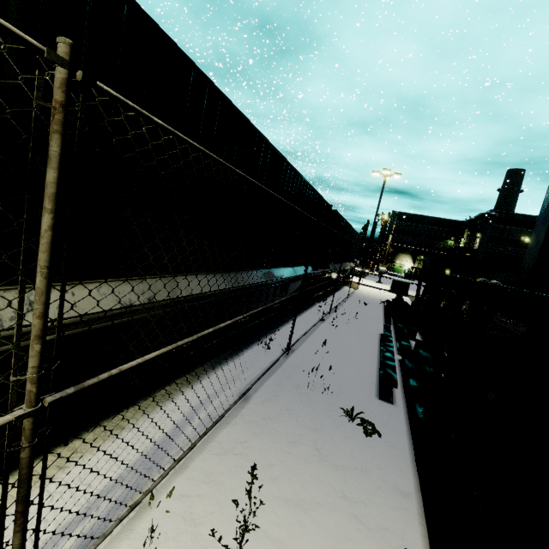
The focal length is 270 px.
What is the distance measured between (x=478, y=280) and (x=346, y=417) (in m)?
8.92

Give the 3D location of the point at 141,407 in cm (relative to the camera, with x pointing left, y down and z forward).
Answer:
(163, 163, 338)

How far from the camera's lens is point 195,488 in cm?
271

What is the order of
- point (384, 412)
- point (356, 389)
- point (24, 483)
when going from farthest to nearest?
point (356, 389), point (384, 412), point (24, 483)

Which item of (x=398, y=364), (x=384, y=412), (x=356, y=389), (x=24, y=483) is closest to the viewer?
(x=24, y=483)

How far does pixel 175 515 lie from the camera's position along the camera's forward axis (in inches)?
95.5

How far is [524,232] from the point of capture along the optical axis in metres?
47.3

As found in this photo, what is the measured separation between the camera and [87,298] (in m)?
2.38

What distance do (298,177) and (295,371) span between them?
14.9 ft

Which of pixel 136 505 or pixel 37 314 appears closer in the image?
pixel 37 314

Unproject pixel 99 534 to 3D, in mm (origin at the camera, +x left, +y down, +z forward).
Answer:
(1354, 2010, 2119)

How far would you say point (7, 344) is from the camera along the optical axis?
1841 millimetres

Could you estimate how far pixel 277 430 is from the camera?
377cm

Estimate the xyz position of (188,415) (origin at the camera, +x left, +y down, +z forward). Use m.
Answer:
(1.09, 1.79, 3.48)

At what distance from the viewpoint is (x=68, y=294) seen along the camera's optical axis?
2.25 metres

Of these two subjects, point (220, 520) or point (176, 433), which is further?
point (176, 433)

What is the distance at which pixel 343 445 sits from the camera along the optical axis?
3.74 metres

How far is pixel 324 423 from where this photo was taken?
163 inches

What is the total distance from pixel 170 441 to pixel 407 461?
10.2 ft

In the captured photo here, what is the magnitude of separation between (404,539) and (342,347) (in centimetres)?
500

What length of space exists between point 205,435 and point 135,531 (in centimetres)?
109

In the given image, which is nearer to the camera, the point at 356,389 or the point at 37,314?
the point at 37,314

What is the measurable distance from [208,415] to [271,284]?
3332 mm
